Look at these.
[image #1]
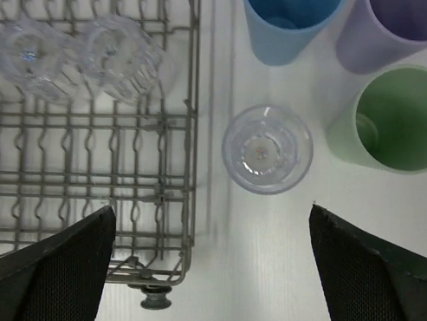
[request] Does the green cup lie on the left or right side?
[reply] right
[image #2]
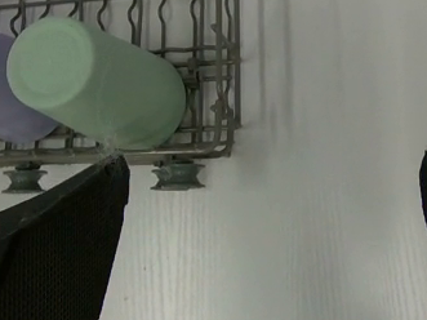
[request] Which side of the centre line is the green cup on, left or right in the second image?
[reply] left
